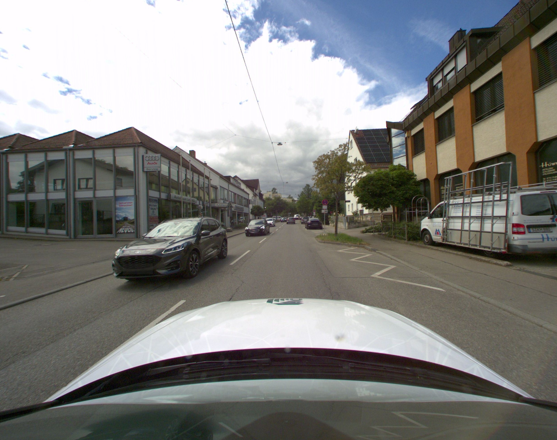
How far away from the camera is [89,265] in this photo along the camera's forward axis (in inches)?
296

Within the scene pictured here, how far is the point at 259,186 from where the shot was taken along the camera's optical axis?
67.2m

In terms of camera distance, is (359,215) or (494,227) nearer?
(494,227)

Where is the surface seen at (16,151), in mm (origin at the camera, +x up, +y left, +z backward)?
(4905, 18880, -15883)

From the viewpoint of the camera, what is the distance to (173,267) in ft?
17.6

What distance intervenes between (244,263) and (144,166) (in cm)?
1261

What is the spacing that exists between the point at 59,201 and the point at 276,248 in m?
21.1

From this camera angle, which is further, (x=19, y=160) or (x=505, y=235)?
(x=19, y=160)

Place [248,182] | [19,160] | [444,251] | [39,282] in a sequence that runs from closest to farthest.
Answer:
[39,282], [444,251], [19,160], [248,182]

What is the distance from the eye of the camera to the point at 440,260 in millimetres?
6480

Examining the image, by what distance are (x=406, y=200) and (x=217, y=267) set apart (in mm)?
11627

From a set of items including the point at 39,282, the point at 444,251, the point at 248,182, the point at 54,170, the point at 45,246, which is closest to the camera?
the point at 39,282

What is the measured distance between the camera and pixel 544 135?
22.5 feet

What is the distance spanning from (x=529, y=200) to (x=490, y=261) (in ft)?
9.23

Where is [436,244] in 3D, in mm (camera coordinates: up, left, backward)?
(-1035, -6823, -9302)

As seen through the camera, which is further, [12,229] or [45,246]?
[12,229]

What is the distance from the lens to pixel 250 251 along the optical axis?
9472 millimetres

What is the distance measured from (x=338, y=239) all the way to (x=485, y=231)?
6.34 m

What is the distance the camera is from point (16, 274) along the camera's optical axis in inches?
247

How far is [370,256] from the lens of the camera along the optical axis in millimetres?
7788

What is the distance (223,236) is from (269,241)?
535 centimetres

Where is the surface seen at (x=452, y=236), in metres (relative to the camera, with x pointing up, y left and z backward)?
(-0.56, -6.21, -7.65)

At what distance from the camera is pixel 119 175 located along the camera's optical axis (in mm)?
26640
